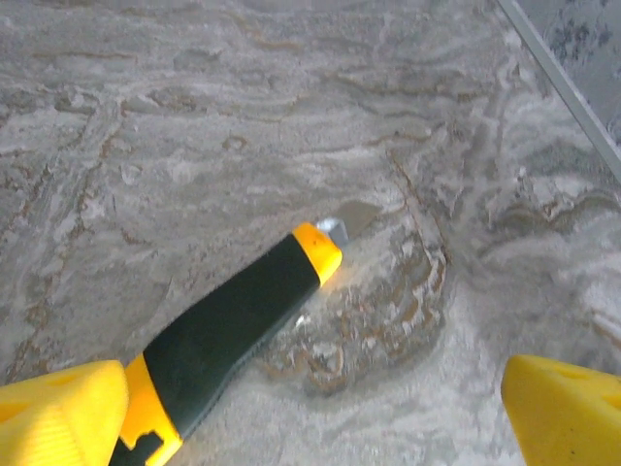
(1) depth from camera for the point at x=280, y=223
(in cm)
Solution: About 21.1 centimeters.
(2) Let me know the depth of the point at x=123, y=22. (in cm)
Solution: About 27.1 centimeters.
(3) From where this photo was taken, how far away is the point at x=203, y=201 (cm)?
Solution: About 21.3 centimeters.
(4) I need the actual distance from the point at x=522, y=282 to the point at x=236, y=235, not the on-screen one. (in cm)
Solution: About 15.8 centimeters.
